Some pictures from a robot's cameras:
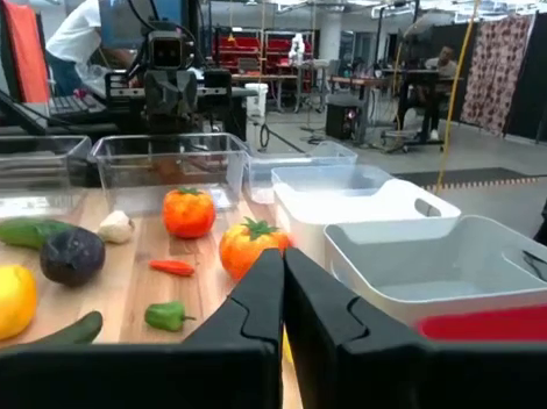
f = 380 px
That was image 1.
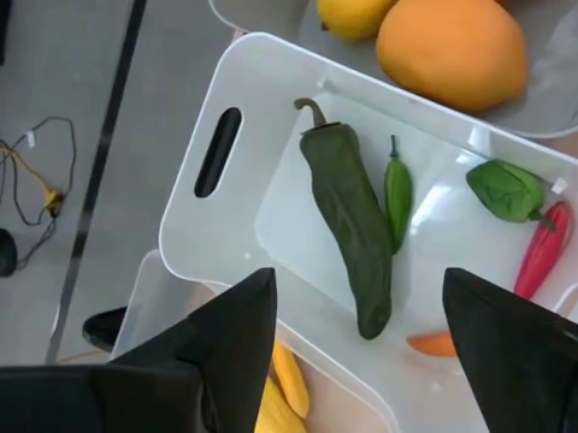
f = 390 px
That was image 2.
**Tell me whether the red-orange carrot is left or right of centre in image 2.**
Right

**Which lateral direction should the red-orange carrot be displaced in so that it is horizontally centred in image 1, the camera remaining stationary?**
Right

